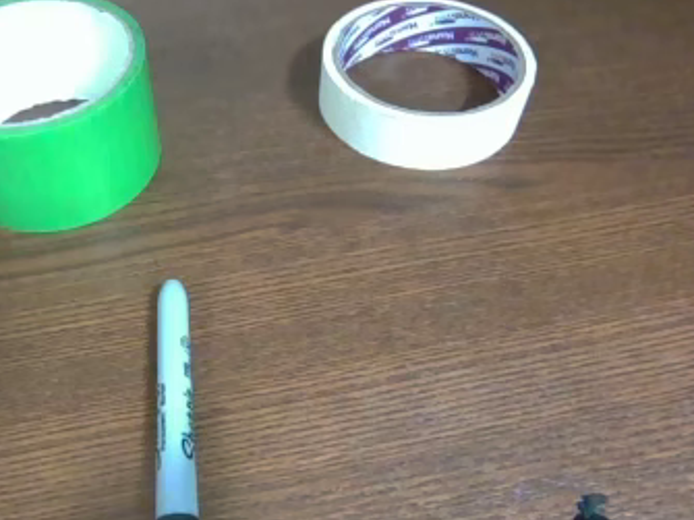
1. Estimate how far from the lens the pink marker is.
I can't tell, because I don't see any pink marker.
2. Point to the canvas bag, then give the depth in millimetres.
I can't tell, because I don't see any canvas bag.
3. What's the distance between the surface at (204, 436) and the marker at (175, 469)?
22 mm.
